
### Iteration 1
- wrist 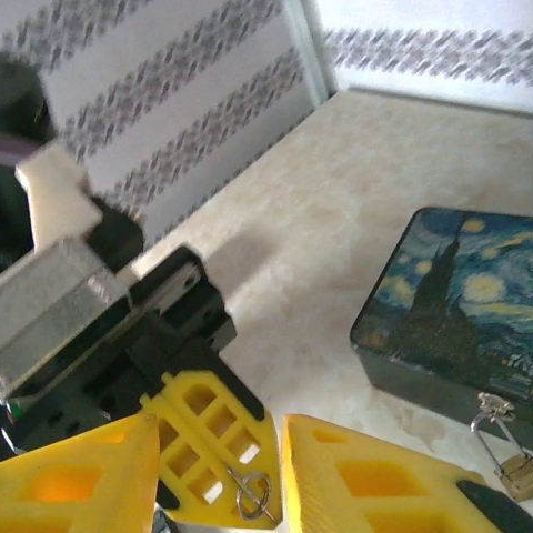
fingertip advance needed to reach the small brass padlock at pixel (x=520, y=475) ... 153 mm

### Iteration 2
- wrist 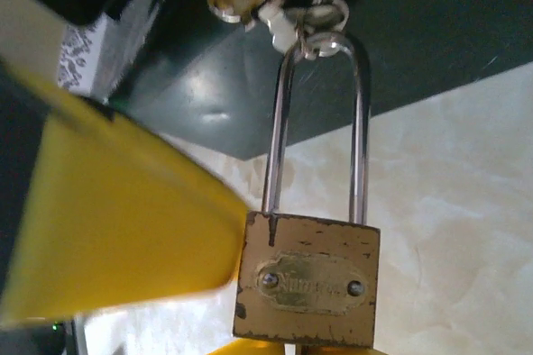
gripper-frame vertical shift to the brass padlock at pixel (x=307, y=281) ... 29 mm up

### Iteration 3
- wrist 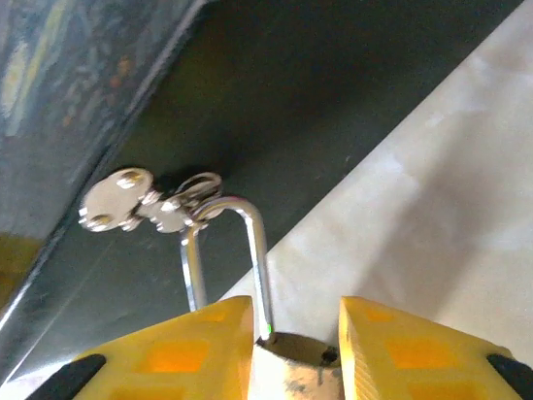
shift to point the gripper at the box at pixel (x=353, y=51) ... 12 mm right, 58 mm up

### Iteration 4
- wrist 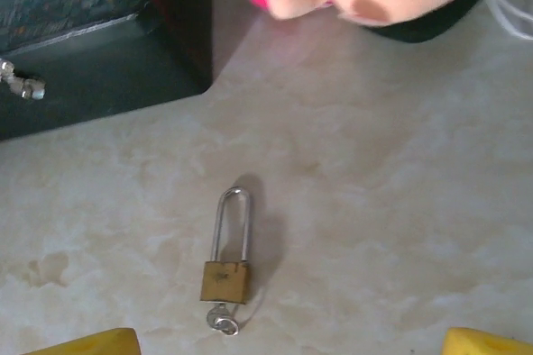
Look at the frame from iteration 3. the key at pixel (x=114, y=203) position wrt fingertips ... 44 mm left, 26 mm up, 9 mm forward
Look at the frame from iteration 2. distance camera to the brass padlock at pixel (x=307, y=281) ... 70 mm
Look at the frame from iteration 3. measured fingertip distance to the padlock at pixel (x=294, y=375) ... 34 mm
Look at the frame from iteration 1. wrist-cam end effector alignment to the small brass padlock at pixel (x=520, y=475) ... 224 mm right, 210 mm down
